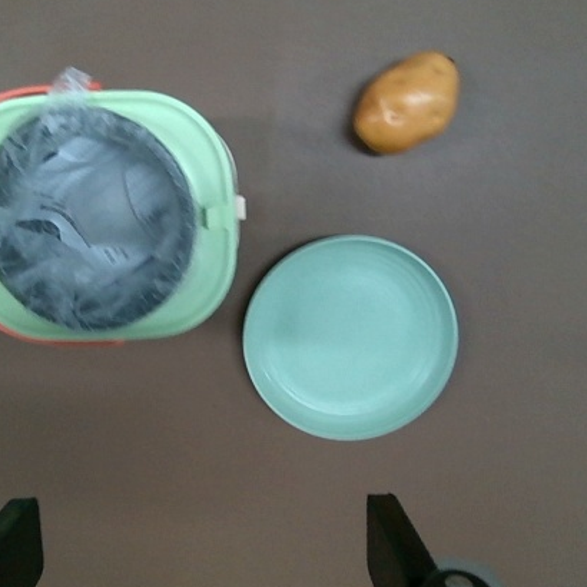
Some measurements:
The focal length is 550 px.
To get the potato centred in the shot as soon as possible, should the camera turn left or right?
Answer: right
Right or left: which direction should I push the potato to close its gap with the photo's centre line?
Answer: left
Standing equally far from each, which of the potato or the pale green plate at <350, 324> would call for the longer focal length to fill the shot?
Answer: the potato
Which of the potato or the pale green plate at <350, 324> would leave less free room in a box after being packed?
Answer: the pale green plate
